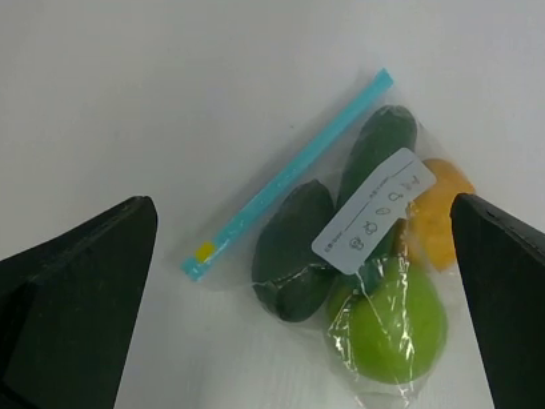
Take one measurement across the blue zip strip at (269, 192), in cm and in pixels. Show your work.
Physical size ≈ 22.9 cm
Edges: (188, 274), (388, 74)
Size in pixels = √((388 - 188)² + (274 - 74)²) = 283 px
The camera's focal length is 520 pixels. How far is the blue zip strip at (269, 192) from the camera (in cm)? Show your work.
Depth = focal length × physical size / size in pixels = 520 × 22.9 / 283 = 42.1 cm
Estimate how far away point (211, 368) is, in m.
0.362
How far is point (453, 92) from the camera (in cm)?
47.8
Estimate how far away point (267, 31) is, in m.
0.456
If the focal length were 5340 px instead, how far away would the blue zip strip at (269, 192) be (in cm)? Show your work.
Depth = focal length × physical size / size in pixels = 5340 × 22.9 / 283 = 432.1 cm
